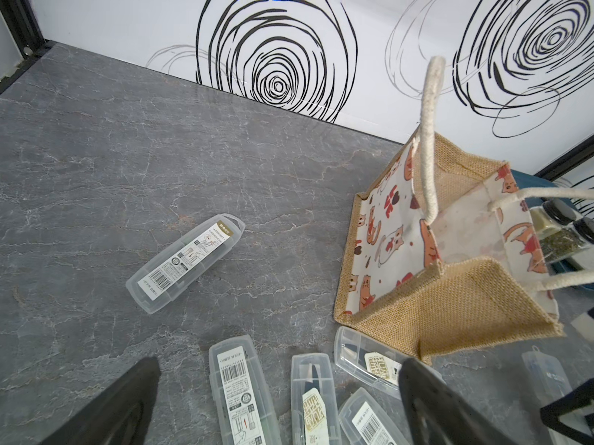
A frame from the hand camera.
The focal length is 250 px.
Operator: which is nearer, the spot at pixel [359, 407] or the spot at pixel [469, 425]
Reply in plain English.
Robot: the spot at pixel [469, 425]
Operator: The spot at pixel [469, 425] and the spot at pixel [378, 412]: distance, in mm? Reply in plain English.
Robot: Close to 229 mm.
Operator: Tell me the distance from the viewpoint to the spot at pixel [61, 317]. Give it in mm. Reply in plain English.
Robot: About 211 mm.
